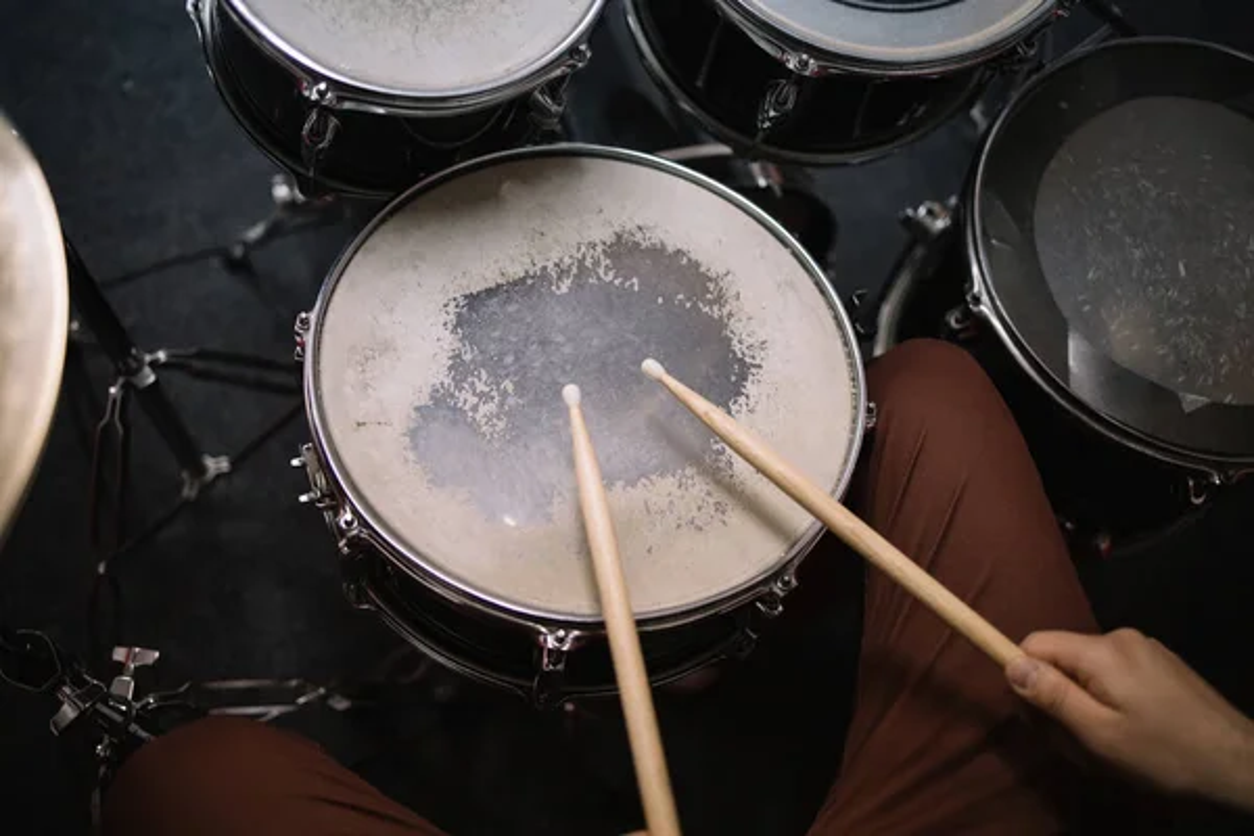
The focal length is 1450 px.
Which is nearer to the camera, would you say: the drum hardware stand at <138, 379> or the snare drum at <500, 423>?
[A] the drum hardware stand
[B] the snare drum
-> B
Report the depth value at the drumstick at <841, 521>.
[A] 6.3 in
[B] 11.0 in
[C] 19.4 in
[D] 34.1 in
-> D
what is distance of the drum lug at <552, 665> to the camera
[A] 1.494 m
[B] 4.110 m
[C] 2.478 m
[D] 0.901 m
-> D
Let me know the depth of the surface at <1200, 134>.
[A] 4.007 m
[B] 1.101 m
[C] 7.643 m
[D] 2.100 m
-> B
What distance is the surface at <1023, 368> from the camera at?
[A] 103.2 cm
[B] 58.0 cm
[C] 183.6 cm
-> A
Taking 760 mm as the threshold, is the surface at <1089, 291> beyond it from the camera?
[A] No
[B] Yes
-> B
